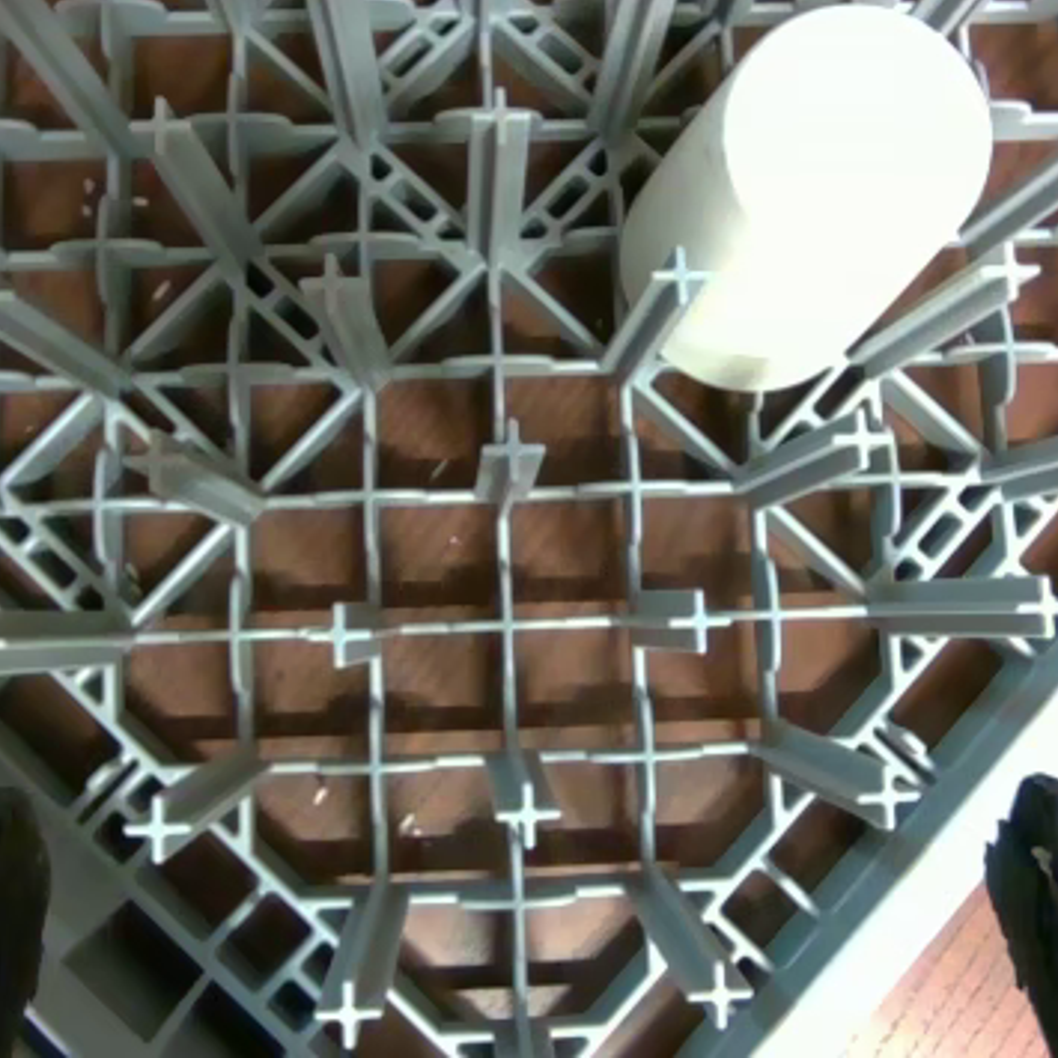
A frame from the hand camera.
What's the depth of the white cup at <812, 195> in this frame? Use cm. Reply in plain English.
In camera coordinates, the white cup at <812, 195> has a depth of 19.5 centimetres.
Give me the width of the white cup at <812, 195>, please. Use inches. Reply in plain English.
A grasp on the white cup at <812, 195> requires a jaw opening of about 2.3 inches.
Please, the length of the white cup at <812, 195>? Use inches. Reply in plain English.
Lengthwise, the white cup at <812, 195> comes in at around 3.9 inches.
